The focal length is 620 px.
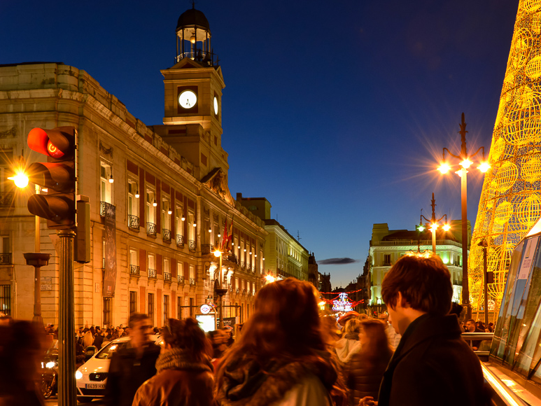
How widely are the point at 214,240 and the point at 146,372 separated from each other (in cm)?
5235

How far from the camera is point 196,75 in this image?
2336 inches

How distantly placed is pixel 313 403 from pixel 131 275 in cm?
3629

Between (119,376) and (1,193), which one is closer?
(119,376)

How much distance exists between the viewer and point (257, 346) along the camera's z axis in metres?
2.86

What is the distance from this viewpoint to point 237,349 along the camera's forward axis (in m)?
2.90

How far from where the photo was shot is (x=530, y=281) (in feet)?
15.5

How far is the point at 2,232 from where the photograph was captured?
1196 inches

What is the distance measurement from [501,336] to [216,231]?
5506cm

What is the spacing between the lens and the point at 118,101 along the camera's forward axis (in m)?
36.5

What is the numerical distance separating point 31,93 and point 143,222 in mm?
13076

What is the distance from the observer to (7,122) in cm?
3077

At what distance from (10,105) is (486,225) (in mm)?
22814

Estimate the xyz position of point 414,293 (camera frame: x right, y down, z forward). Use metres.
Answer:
(0.64, 0.40, 2.77)

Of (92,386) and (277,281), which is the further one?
(92,386)

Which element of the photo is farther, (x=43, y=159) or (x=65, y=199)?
(x=43, y=159)

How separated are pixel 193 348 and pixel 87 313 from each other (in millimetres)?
27421

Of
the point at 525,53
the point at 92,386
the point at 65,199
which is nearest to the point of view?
the point at 65,199

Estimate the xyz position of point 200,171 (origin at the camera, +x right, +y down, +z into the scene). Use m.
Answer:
(-6.11, -2.78, 54.40)

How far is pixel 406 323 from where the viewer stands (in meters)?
2.81

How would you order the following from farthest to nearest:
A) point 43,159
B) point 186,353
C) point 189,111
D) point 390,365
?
point 189,111
point 43,159
point 186,353
point 390,365

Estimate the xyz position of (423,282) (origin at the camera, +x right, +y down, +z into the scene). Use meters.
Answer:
(0.68, 0.35, 2.76)

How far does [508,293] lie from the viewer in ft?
18.9
